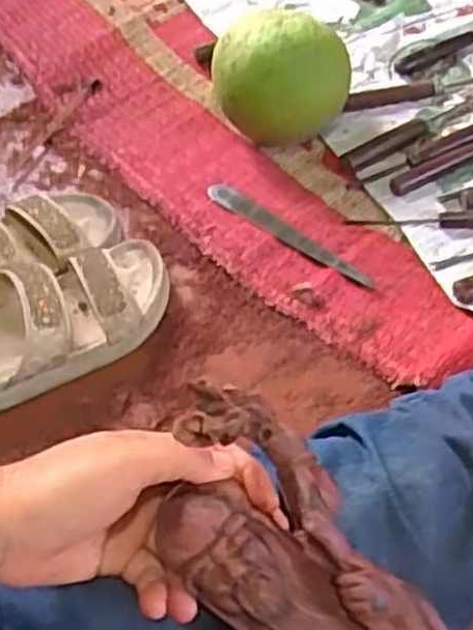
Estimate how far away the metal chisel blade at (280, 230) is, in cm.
74.7
